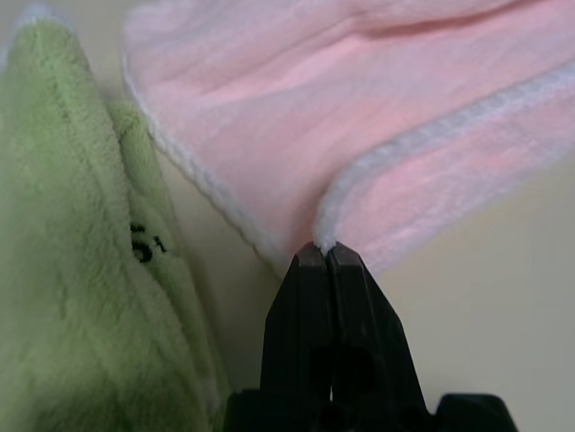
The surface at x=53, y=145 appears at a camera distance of 0.114 meters.
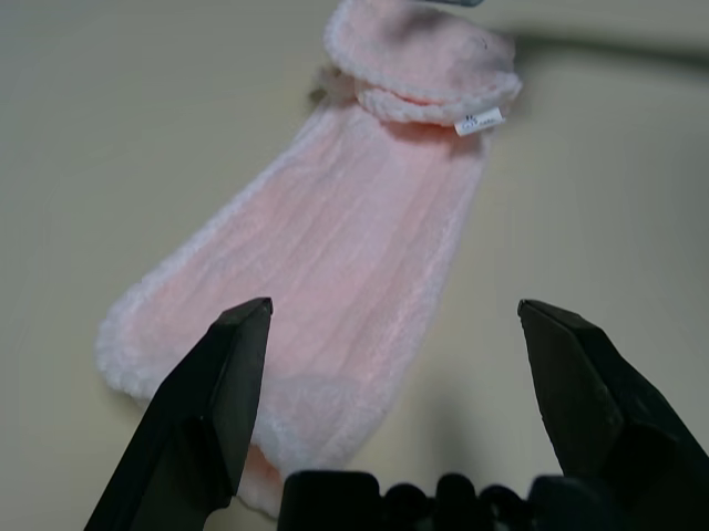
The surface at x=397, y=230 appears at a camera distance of 0.228 meters.
